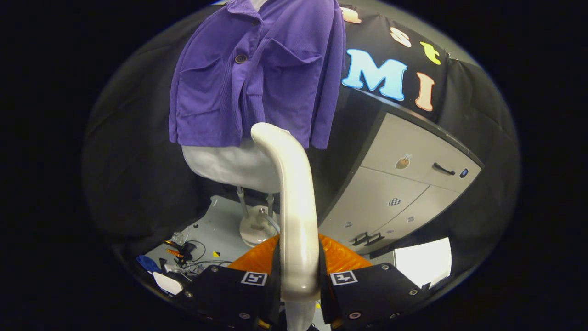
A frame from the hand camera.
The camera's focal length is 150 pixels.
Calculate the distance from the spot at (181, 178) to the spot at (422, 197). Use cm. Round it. 119 cm
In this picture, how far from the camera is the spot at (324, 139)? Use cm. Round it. 30 cm
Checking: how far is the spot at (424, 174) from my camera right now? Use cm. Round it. 28 cm
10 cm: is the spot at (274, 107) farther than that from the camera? yes
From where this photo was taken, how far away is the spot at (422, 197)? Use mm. 345 mm
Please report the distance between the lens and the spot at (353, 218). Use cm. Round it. 47 cm
